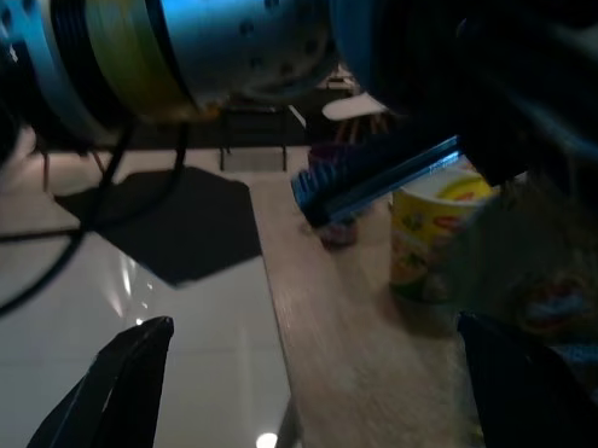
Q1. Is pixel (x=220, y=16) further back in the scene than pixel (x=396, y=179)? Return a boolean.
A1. true

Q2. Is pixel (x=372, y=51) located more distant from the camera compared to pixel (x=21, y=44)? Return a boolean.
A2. false

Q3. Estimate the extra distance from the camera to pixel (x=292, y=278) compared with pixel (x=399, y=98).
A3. roughly 32.7 centimetres

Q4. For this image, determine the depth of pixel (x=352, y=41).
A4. roughly 13.3 centimetres

